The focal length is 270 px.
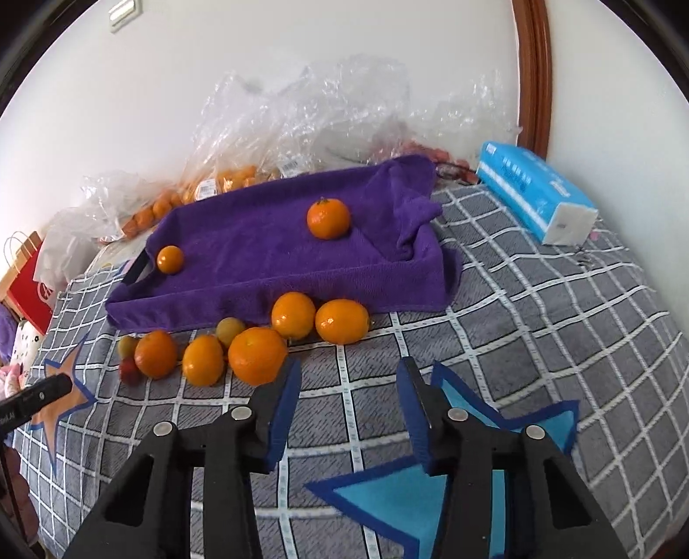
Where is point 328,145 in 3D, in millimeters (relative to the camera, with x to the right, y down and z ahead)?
(-23, -192, 352)

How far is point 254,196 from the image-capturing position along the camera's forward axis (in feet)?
1.120

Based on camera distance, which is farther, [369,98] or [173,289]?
[369,98]

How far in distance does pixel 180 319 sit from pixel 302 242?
14.1cm

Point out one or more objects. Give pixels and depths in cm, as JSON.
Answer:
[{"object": "large mandarin", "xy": [328, 218], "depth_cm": 25.3}, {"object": "small red fruit", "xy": [129, 371], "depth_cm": 16.6}, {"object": "checked bedspread", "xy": [539, 303], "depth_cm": 17.0}, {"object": "purple towel-covered tray", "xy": [255, 242], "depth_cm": 28.8}]

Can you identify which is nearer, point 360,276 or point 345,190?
point 360,276

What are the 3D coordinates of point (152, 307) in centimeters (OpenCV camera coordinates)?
(-17.2, 2.2, 19.5)

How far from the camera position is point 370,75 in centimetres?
24.1

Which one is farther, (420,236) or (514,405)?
(420,236)

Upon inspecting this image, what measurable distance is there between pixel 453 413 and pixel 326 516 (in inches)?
3.63

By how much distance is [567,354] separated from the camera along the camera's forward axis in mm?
139

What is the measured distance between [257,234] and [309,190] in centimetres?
9.4

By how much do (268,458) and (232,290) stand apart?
0.487 ft

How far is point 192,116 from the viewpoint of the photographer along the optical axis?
1.278ft

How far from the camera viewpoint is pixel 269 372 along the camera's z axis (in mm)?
156

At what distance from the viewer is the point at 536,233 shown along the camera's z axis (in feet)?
0.745

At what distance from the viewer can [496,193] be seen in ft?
0.940

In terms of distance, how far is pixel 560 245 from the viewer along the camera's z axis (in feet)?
0.725
